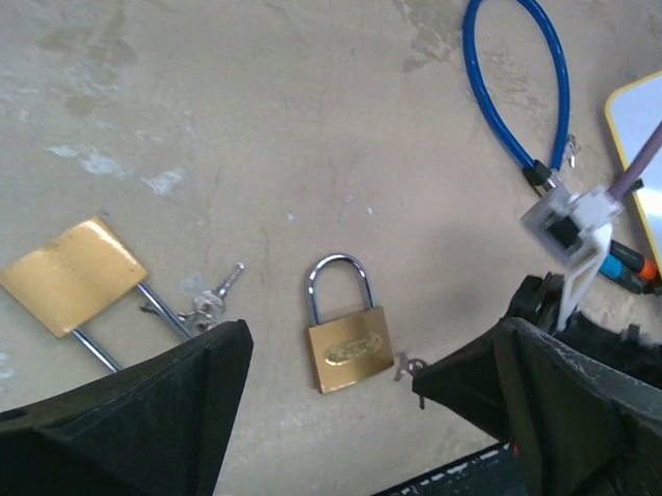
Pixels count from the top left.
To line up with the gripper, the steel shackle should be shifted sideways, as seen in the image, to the right.
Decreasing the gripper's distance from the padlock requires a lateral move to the left.
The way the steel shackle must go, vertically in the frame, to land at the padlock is down.
